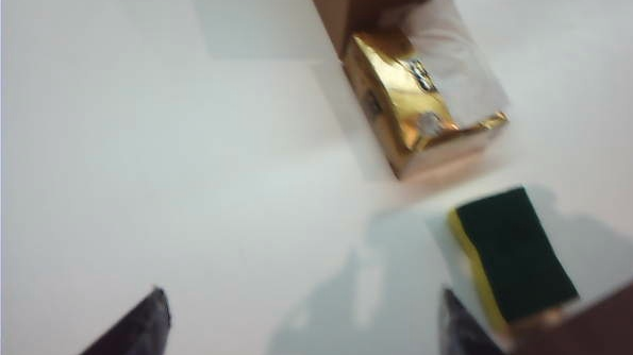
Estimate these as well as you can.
**Question:** Which of right or left would make the claim 'the tissue pack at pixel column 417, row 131 isn't on the gripper's ___' a lie, judging by the camera view?
**Answer:** right

**Question:** If the sponge started tipping sideways toward the tissue pack, which side of the sponge, right or left as the camera sees it, would need a brace?
**Answer:** left

**Question:** Would the sponge be on the right or left hand side of a person facing the camera head-on?
**Answer:** left

